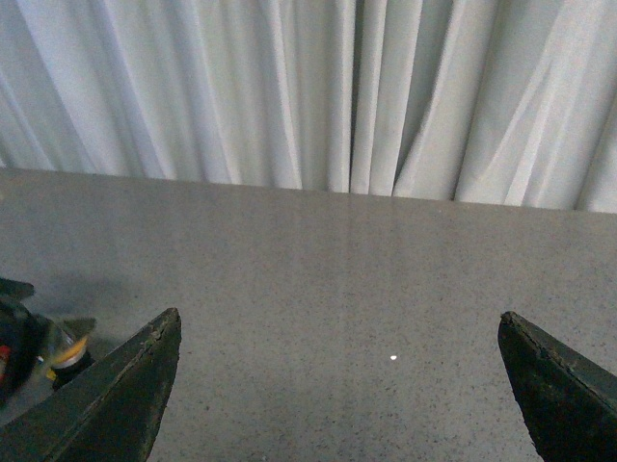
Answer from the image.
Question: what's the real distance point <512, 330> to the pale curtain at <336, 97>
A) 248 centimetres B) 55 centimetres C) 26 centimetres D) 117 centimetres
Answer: B) 55 centimetres

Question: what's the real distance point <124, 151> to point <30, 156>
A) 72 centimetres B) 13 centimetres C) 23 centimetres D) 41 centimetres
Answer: C) 23 centimetres

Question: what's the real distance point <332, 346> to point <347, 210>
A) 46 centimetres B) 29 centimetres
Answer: B) 29 centimetres

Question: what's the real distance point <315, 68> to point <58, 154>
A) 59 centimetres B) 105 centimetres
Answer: A) 59 centimetres

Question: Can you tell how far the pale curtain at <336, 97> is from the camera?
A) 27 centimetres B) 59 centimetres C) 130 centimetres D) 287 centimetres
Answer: B) 59 centimetres

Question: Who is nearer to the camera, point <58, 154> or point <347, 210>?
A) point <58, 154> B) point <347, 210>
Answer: B) point <347, 210>

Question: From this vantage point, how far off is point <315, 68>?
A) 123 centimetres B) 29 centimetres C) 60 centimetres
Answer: C) 60 centimetres

